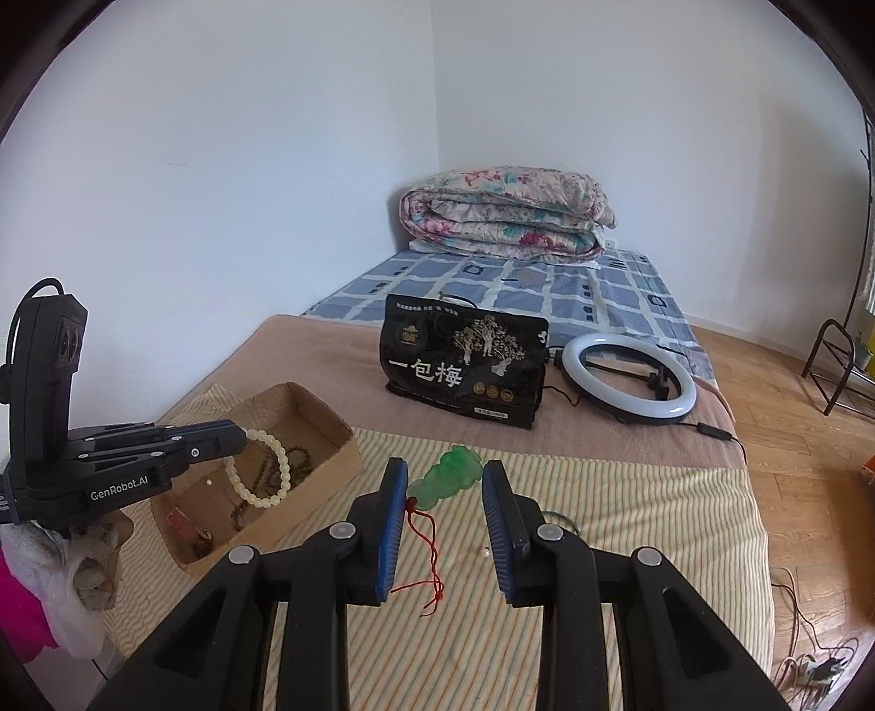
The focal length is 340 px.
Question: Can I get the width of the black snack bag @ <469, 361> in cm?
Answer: I'd put it at 14.7 cm.

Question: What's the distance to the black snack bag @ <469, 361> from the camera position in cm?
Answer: 45.0 cm or so.

